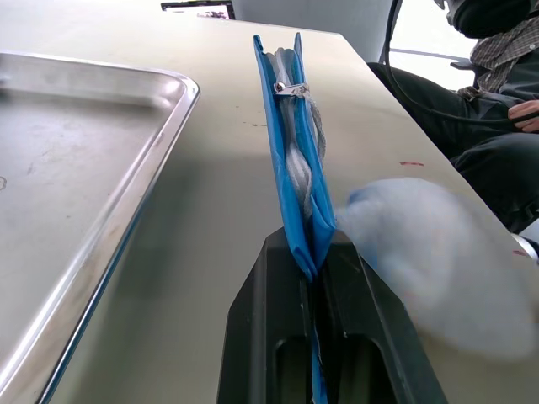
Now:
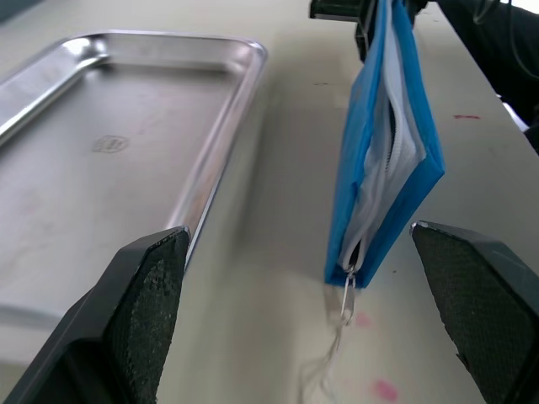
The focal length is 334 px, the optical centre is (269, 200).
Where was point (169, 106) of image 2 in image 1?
[75, 141]
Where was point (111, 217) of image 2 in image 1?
out of view
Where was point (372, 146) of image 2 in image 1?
moved
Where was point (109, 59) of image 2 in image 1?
[2, 84]
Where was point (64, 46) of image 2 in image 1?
out of view
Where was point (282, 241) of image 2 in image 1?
[215, 317]
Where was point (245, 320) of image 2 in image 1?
out of view
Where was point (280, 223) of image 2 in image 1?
[212, 291]
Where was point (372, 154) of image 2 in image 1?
moved
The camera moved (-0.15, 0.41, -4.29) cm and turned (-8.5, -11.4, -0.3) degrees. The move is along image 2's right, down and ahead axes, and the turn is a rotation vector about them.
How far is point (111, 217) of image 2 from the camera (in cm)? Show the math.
Match in image 1: out of view, so can't triangulate
Depth by eye ≈ 20.1 cm
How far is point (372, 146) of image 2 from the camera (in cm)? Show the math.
Match in image 1: it moved, so can't triangulate
Depth by eye ≈ 12.5 cm
